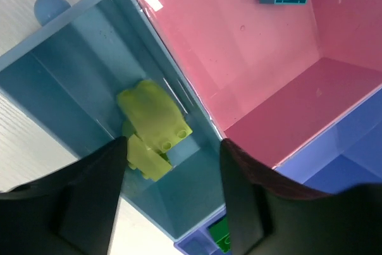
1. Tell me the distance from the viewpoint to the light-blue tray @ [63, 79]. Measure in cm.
~17.9 cm
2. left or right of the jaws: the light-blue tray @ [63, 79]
Left
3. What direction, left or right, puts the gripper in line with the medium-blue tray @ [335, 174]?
Right
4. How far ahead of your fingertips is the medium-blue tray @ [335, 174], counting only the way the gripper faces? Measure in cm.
~6.5 cm
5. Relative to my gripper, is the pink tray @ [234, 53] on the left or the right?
Right
